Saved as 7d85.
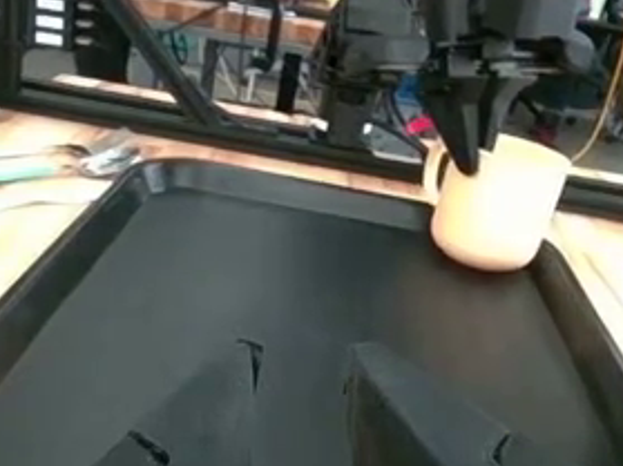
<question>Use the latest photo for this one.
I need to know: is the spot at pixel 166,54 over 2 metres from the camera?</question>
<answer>No</answer>
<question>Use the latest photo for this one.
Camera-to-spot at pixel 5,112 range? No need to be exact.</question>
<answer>About 0.73 metres</answer>
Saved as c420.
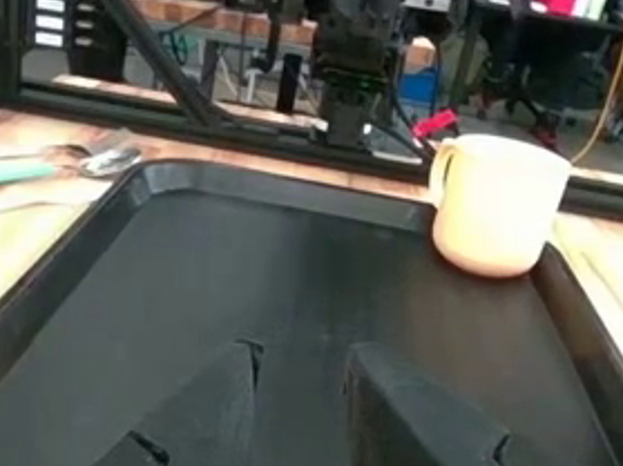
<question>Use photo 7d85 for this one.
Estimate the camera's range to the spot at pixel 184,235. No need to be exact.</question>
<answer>About 0.54 metres</answer>
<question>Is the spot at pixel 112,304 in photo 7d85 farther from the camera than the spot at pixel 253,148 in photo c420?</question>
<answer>No</answer>
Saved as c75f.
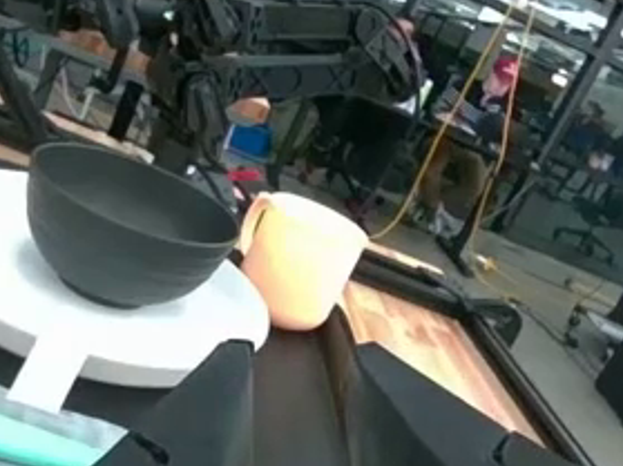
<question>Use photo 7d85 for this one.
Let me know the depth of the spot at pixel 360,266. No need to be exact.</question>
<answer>About 0.55 metres</answer>
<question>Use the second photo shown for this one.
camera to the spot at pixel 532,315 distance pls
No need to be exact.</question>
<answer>About 0.52 metres</answer>
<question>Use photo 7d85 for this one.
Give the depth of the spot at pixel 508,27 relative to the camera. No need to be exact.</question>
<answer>About 0.49 metres</answer>
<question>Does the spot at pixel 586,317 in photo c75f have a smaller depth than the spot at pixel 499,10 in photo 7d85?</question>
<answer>No</answer>
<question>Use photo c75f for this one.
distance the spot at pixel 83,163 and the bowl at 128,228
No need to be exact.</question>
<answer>About 0.12 metres</answer>
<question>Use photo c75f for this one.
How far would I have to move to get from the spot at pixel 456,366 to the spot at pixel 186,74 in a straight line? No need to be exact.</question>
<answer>About 0.38 metres</answer>
